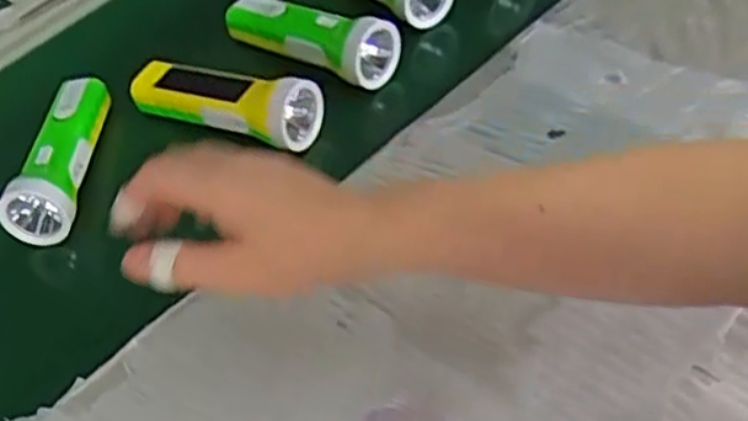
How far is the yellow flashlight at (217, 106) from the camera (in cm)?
60.8
